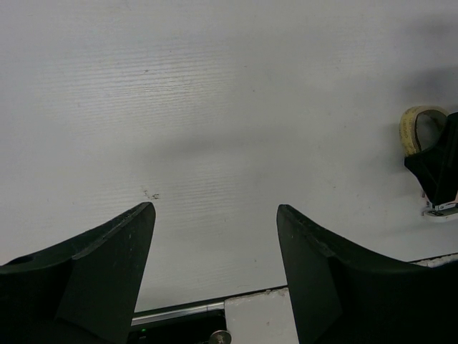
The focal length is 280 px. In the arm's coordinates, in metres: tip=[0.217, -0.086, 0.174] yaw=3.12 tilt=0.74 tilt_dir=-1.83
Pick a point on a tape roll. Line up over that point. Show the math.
Tape roll: at (412, 141)
Going straight down, the gripper lands at: (191, 168)
Gap right in the picture ≈ 0.260 m
Gap up in the picture ≈ 0.029 m
Picture right, in the arm's axes = (cos(yaw), sin(yaw)) = (cos(3.12), sin(3.12)) = (-1.000, 0.022)
Picture up, in the arm's axes = (-sin(yaw), cos(yaw)) = (-0.022, -1.000)
Move = gap right * picture right + gap up * picture up = 0.260 * (-1.000, 0.022) + 0.029 * (-0.022, -1.000) = (-0.261, -0.023) m
Target = tip + move = (0.217, -0.086) + (-0.261, -0.023) = (-0.044, -0.109) m
Distance to move = sqrt((-0.261)^2 + (-0.023)^2) = 0.262 m
Already lined up (within 0.02 m)? 0.262 >= 0.02, so no
